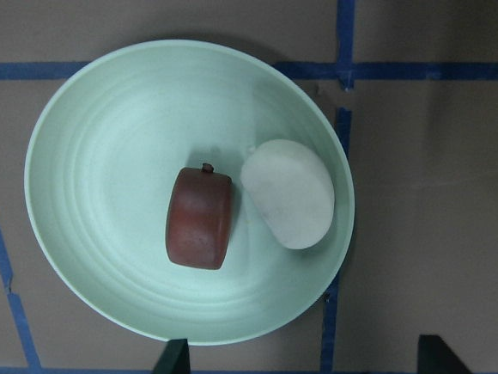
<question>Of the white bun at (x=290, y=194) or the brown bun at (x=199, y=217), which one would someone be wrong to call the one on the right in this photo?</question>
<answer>the brown bun</answer>
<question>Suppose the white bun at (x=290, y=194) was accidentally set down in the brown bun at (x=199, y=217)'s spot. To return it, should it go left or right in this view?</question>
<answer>right</answer>
